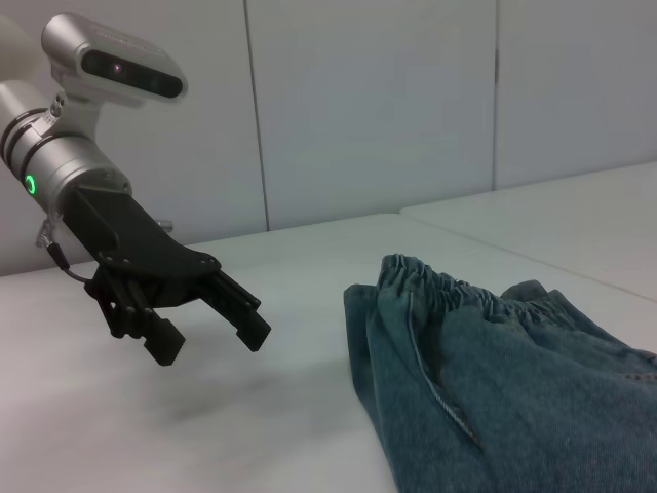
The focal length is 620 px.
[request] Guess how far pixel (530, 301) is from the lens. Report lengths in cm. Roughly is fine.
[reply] about 54 centimetres
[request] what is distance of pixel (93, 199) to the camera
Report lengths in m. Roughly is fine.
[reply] about 0.41 metres
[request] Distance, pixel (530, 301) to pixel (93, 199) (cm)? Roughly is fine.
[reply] about 36 centimetres
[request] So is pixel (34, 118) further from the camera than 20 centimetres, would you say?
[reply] yep
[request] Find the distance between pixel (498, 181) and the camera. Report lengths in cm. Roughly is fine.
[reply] about 101 centimetres
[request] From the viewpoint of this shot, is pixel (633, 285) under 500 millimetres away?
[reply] nope
